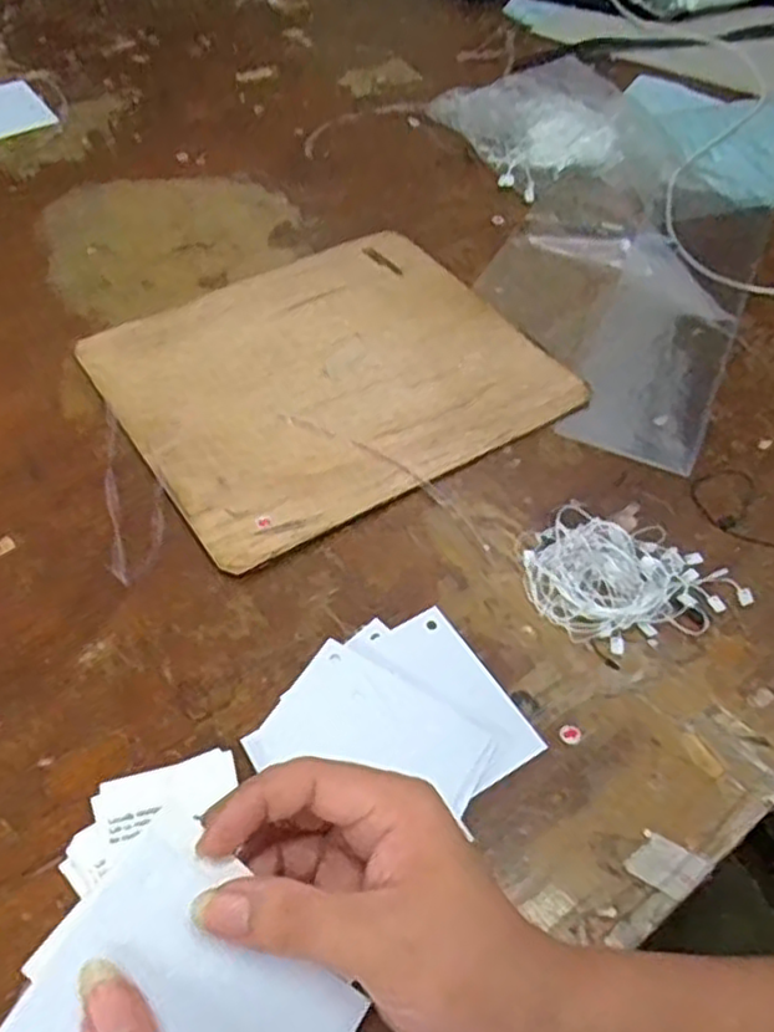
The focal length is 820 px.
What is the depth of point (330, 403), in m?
0.583
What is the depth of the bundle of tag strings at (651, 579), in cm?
47.0
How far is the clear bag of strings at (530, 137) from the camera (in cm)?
81.2
